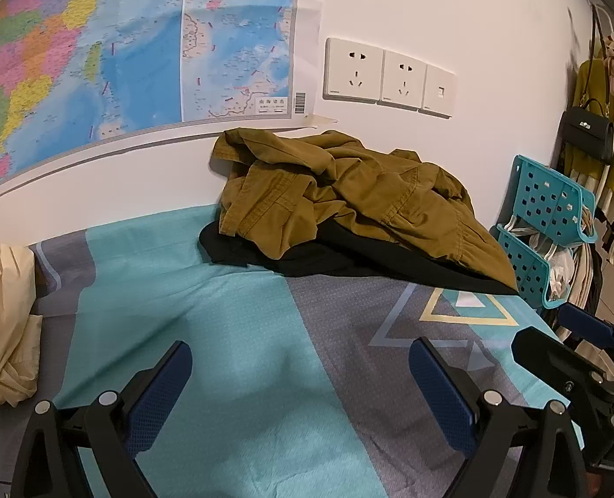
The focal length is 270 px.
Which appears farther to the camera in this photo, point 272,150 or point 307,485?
point 272,150

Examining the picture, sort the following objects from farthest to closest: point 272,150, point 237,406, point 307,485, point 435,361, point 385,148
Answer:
1. point 385,148
2. point 272,150
3. point 237,406
4. point 307,485
5. point 435,361

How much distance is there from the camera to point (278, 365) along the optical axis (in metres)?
0.212

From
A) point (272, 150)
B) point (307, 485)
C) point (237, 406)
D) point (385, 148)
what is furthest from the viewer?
point (385, 148)

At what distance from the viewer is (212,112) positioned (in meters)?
0.287

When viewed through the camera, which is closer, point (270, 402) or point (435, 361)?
point (435, 361)

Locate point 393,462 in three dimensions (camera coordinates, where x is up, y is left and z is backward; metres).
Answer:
(-0.156, -0.066, -0.144)

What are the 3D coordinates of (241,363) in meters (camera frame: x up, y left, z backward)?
(-0.098, 0.056, -0.209)

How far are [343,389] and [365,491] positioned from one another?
0.090 meters

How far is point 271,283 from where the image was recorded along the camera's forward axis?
0.289 m

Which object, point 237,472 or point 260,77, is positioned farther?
point 260,77

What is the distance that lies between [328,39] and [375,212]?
240 mm

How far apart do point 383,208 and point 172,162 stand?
266mm

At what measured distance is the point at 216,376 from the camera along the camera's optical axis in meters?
0.196

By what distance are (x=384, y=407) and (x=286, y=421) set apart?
8.0 centimetres

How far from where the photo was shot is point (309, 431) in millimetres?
165

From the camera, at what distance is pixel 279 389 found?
194 mm

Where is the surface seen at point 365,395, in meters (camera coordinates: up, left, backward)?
(-0.119, -0.050, -0.193)

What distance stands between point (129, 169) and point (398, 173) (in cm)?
35.0

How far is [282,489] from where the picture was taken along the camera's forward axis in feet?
0.409

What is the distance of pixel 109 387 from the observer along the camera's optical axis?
163 mm

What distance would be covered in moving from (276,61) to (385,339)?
0.341 m

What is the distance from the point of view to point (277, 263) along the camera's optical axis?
30.2 centimetres
